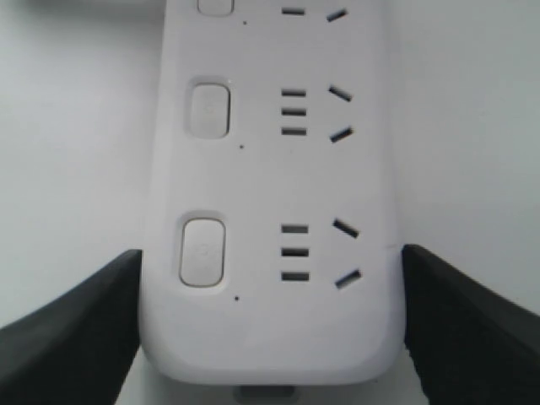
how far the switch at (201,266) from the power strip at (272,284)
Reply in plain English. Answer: Looks like 1.8 cm.
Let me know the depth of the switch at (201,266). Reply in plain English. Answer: Its depth is about 10.0 cm.
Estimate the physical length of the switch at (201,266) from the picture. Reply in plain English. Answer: I'd put the switch at (201,266) at 1.6 cm.
